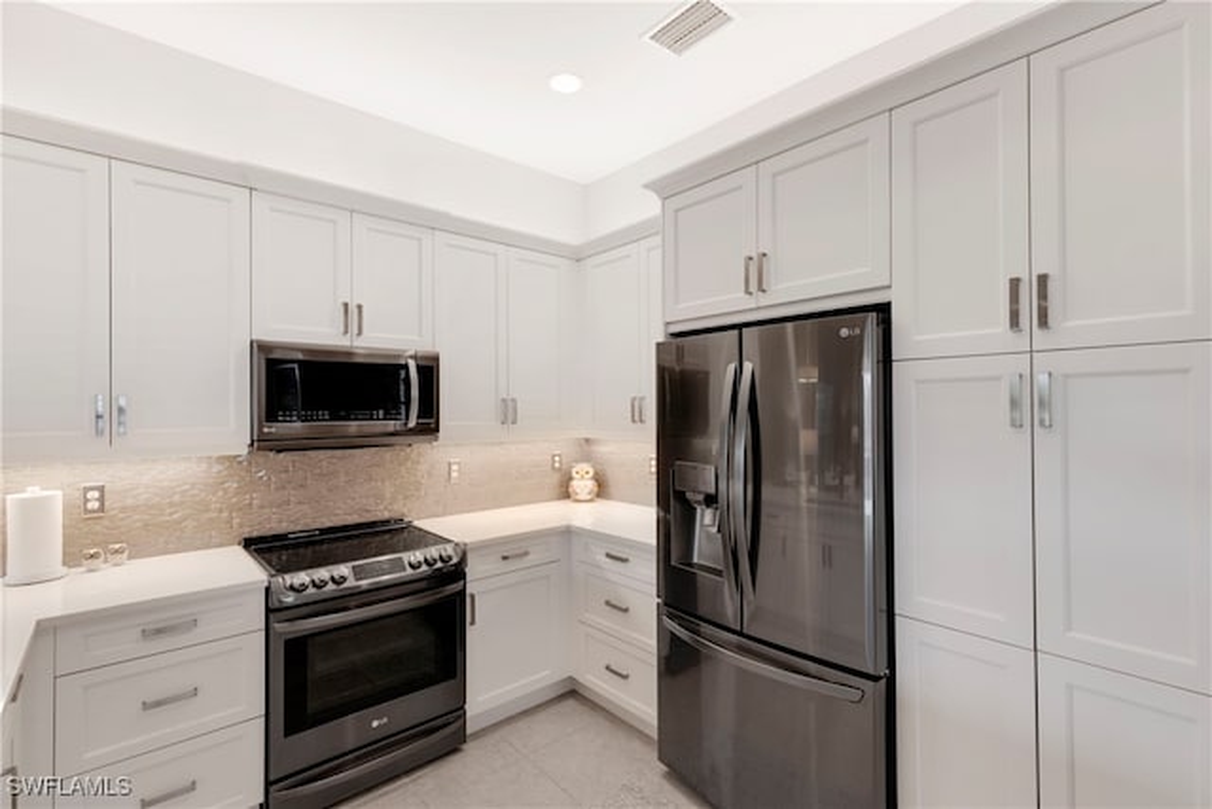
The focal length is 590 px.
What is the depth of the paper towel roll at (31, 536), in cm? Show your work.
Endpoints: (34, 487), (34, 584)
True size ≈ 33.1 cm
Size in pixels = 584 - 487 = 97 px
Distance = focal length × true size / size in pixels = 590 × 33.1 / 97 = 201.3 cm
